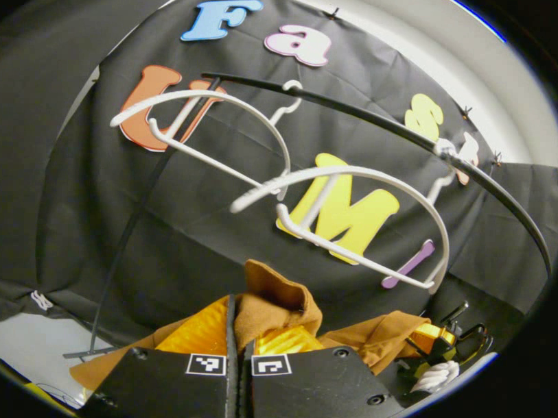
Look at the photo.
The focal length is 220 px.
**Question:** From the camera, how far is the thin black rail at column 355, row 112, in metres? Format: JSON
**Answer:** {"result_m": 0.232}

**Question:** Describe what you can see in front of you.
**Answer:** Two white hangers hang from a thin black rail in front of a dark cloth backdrop decorated with colourful letters. Below them, brown fabric with a shiny golden-yellow side lies around the black fingers of my gripper. Some dark and yellow items and a bundle of white cord are at the lower right.

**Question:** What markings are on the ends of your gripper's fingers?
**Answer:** Each finger has a small square black-and-white marker near its tip.

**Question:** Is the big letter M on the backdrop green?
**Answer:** No, the M is yellow.

